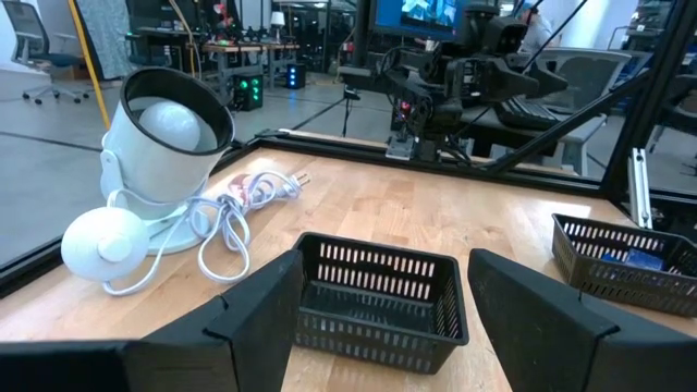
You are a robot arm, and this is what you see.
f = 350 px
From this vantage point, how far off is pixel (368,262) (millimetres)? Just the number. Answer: 345
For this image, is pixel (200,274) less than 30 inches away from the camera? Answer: yes
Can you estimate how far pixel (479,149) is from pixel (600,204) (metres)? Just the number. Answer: 0.435
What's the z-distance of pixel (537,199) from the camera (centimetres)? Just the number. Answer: 65.7
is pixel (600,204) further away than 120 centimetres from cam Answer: no
